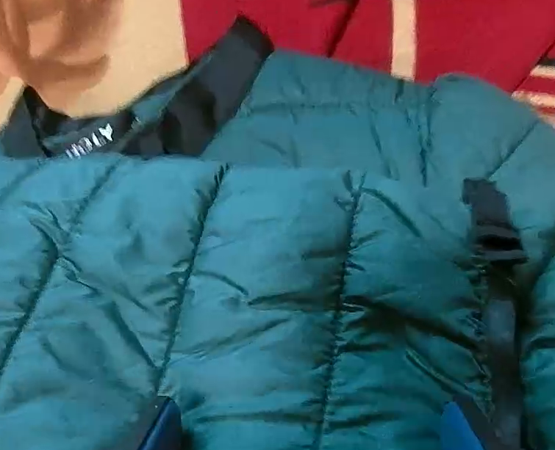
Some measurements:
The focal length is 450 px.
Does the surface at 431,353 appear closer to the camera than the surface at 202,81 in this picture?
yep
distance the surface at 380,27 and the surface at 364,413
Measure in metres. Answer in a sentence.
The segment joining the surface at 380,27 and the surface at 364,413 has a length of 0.200 m.
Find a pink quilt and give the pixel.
I don't see a pink quilt.
